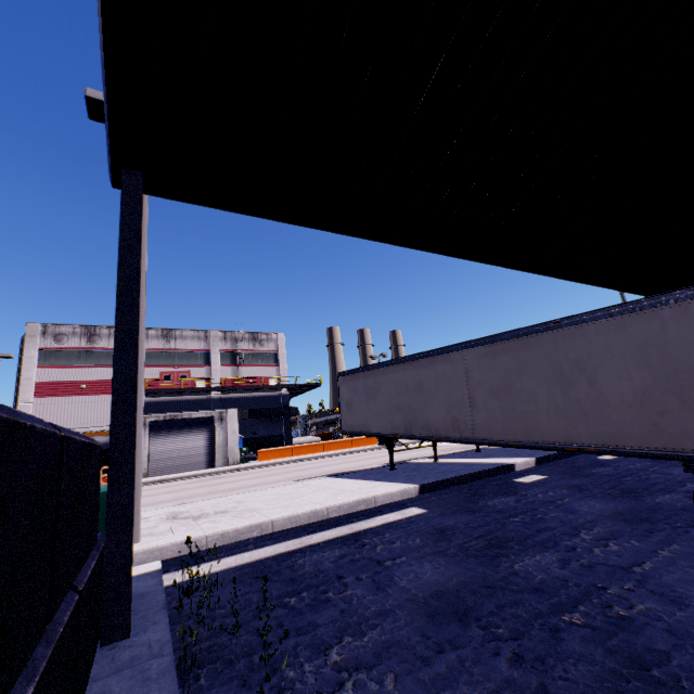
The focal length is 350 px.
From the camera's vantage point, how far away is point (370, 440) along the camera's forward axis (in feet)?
123

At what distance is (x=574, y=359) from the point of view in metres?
7.32

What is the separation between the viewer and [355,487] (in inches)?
388

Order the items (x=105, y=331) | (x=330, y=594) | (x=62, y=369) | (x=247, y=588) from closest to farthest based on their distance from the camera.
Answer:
(x=330, y=594) → (x=247, y=588) → (x=62, y=369) → (x=105, y=331)

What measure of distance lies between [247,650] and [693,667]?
14.2ft

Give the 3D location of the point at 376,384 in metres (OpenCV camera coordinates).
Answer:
(1.17, 1.47, 13.61)

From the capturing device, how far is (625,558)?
5203 millimetres

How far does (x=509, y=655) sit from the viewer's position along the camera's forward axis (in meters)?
3.45

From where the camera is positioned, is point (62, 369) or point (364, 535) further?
point (62, 369)

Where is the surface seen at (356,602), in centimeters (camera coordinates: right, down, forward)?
(12, 342, 465)

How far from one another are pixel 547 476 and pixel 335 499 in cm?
703

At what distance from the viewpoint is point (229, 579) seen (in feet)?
18.5

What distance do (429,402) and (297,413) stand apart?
33391 millimetres

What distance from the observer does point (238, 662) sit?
369 centimetres

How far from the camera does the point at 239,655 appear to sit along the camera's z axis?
379 centimetres

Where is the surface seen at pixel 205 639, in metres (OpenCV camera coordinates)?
(-1.69, 3.48, 4.13)

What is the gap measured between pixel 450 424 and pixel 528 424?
8.10ft

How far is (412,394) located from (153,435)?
25085mm

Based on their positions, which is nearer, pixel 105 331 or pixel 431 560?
pixel 431 560

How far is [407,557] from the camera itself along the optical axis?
19.3ft

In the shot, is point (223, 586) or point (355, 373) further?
point (355, 373)

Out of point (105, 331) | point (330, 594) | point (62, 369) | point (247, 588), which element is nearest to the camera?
point (330, 594)

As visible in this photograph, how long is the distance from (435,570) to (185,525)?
5296 mm
